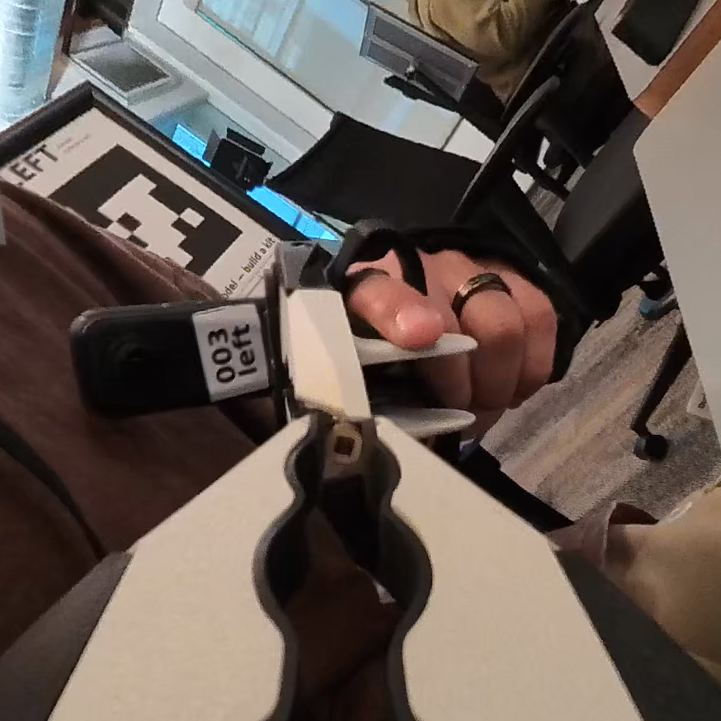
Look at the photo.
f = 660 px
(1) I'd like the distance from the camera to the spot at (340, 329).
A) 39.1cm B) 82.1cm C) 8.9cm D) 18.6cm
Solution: D)
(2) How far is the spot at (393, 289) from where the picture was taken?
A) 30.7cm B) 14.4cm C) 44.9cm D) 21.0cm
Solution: D)
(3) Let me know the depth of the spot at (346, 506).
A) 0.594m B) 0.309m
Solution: B)
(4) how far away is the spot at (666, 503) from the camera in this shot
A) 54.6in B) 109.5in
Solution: A)
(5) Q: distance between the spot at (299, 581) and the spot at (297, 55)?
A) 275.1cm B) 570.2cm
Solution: B)
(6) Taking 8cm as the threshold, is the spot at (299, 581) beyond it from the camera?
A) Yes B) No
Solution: A)
